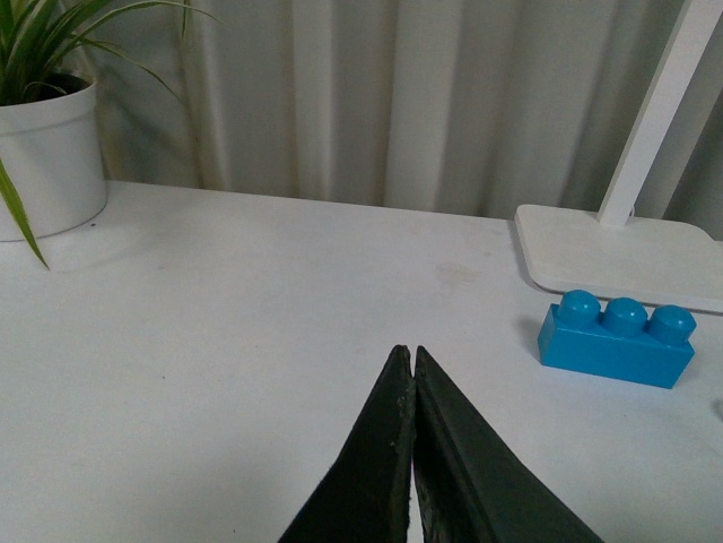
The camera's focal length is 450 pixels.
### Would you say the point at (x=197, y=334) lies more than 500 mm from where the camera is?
No.

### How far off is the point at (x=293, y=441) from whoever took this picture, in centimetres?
Somewhere near 29 cm.

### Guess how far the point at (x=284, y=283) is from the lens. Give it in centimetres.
About 43 cm from the camera.

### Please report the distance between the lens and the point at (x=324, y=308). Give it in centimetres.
Close to 40 cm.

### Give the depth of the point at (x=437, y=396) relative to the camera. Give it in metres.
Somewhere near 0.08 m.

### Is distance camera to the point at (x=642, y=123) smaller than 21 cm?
No.

